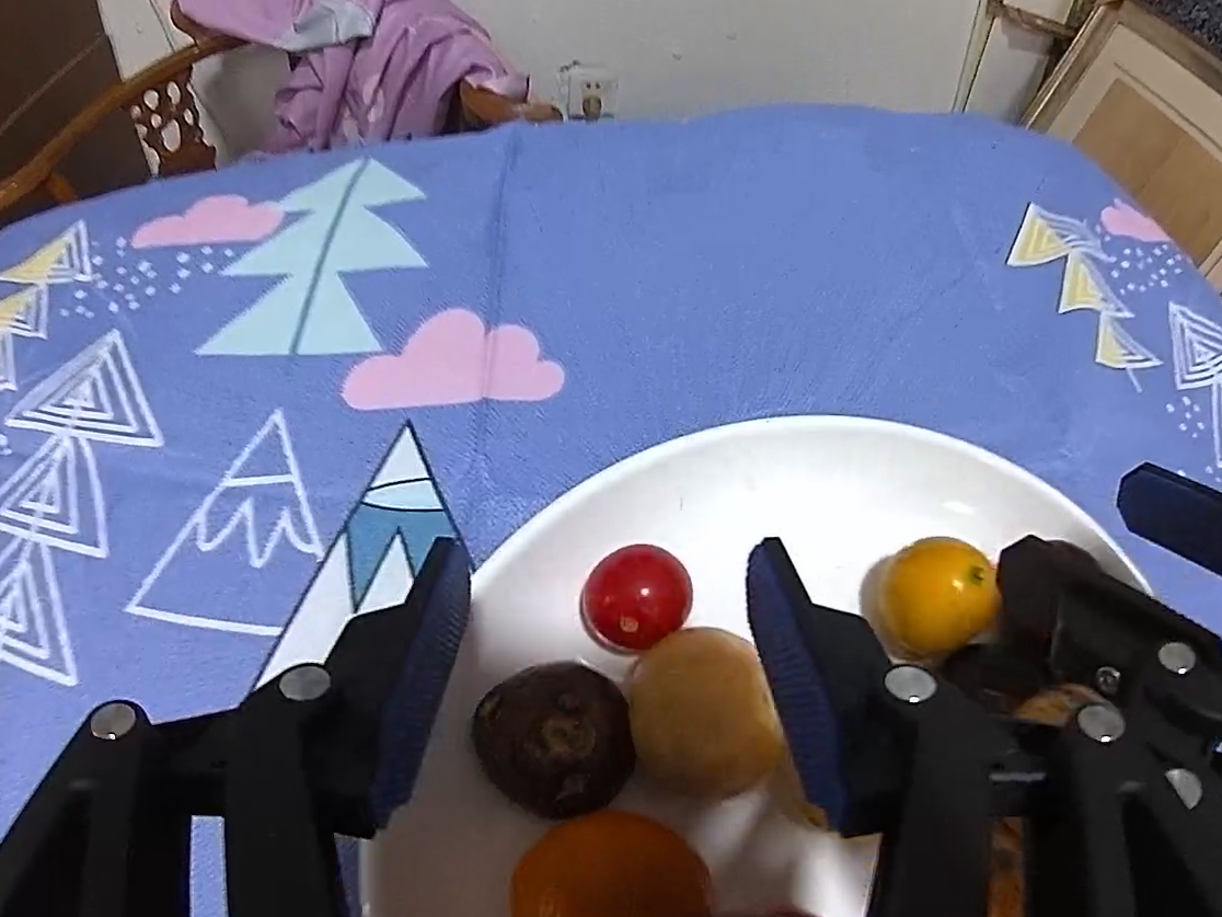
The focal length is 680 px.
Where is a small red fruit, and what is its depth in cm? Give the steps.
Pixel: (636, 596)
Endpoints: (587, 630), (682, 564)
Span in pixels = sqrt((682 - 587)^2 + (630 - 564)^2) = 116 px
True span: about 3.1 cm
Depth = focal length * true span / span in pixels = 680 * 3.1 / 116 = 18.2 cm
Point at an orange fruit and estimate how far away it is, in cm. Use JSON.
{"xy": [607, 895], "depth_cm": 11.1}
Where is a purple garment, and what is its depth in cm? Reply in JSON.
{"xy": [366, 39], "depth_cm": 71.8}
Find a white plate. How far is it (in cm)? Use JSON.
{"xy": [815, 467], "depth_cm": 20.7}
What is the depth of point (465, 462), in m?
0.234
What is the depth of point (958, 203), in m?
0.358
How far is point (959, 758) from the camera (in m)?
0.058
